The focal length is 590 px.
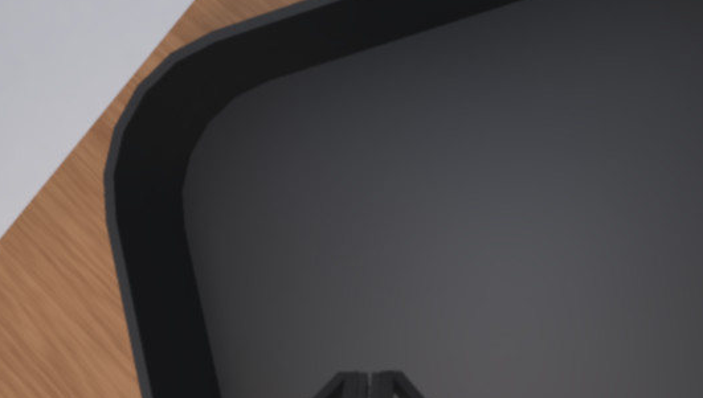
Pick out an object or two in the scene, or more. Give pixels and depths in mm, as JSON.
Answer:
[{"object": "bin", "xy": [580, 229], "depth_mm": 230}]

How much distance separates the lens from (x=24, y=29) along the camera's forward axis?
1.027 feet

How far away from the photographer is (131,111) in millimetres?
232

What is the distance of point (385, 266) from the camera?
0.817 feet

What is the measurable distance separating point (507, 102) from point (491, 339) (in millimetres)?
98

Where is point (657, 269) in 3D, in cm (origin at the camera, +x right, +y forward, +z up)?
(12.0, 22.1, -2.7)

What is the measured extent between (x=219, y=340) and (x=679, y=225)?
7.80 inches

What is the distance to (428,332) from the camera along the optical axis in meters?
0.241

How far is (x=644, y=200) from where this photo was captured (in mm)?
225

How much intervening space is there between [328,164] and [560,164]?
0.098 meters

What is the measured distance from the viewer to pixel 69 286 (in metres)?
0.290

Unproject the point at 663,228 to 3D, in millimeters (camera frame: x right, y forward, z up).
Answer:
(123, 222, -11)

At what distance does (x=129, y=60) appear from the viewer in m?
0.296

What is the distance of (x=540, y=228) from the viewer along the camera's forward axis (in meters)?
0.234
